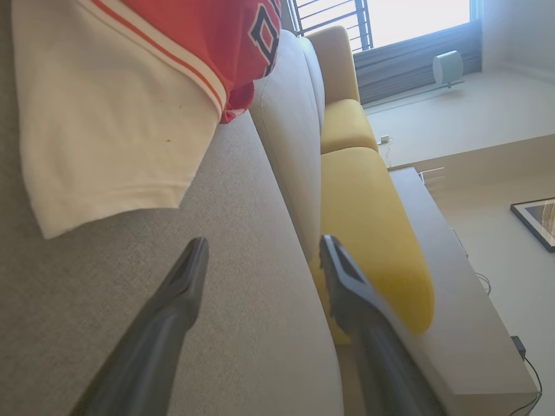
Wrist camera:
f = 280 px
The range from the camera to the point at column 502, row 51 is 2.8 m.
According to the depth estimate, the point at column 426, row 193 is 1.6 m from the camera.
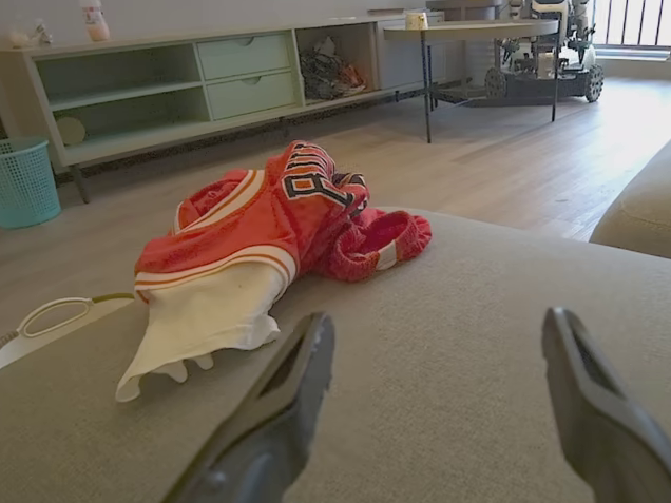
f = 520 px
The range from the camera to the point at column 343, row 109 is 2.9 m.
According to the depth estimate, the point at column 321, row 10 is 2.8 m from the camera.
